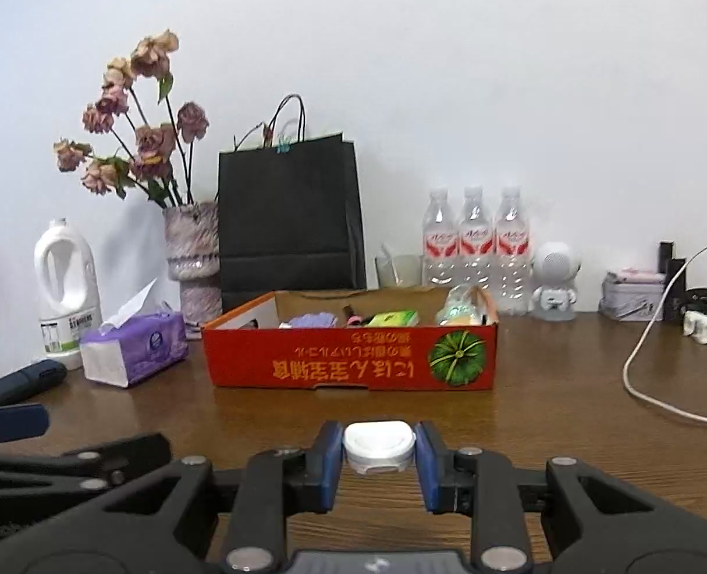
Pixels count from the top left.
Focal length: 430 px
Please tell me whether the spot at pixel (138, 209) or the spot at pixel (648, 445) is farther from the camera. the spot at pixel (138, 209)
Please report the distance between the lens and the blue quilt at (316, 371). I can't find the blue quilt in this picture.
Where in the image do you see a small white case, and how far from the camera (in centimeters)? (378, 445), 12.6 cm
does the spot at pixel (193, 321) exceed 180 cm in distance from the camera no
